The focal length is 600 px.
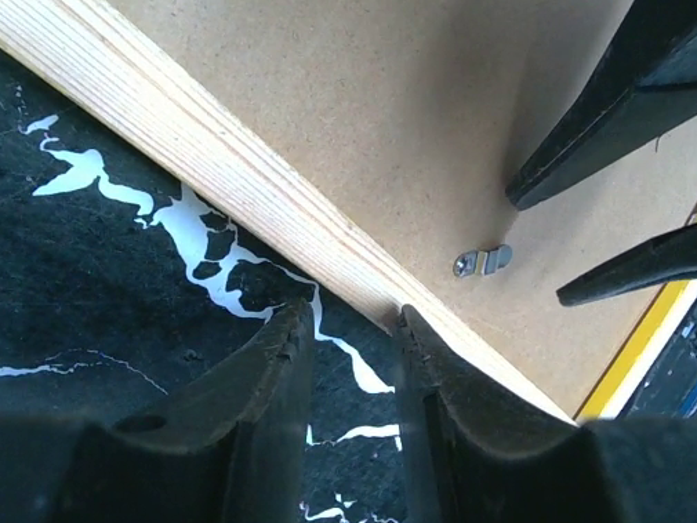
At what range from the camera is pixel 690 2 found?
10.5cm

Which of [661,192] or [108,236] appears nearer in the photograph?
[108,236]

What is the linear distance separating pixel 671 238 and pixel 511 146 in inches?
2.15

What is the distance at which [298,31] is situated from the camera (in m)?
0.118

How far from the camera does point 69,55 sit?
9.2 centimetres

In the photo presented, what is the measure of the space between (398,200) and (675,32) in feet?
0.228

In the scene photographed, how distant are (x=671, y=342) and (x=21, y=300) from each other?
313mm

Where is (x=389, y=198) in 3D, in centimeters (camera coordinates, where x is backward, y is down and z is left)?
(-14.8, -1.6, -1.0)

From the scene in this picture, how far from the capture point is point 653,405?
1.092ft

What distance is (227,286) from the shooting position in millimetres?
142

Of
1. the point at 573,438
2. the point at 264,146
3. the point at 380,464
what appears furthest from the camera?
the point at 380,464

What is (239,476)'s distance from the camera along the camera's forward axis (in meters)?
0.065

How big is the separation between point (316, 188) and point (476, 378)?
0.060 m

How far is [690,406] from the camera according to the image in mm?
367

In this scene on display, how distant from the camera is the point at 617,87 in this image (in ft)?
0.409

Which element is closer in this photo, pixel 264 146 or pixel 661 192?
pixel 264 146

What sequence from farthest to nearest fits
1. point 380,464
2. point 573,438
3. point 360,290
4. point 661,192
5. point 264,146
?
point 661,192
point 380,464
point 360,290
point 264,146
point 573,438

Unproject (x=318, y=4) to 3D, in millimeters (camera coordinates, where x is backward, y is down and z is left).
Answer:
(-118, -51, 6)

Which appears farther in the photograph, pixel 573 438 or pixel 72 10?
pixel 72 10

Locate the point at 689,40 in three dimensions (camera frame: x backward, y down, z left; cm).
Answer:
(-10.9, -4.2, -6.4)

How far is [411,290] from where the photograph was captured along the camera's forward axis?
15.2cm

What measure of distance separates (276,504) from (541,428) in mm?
43

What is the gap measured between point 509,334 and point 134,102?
0.477 feet
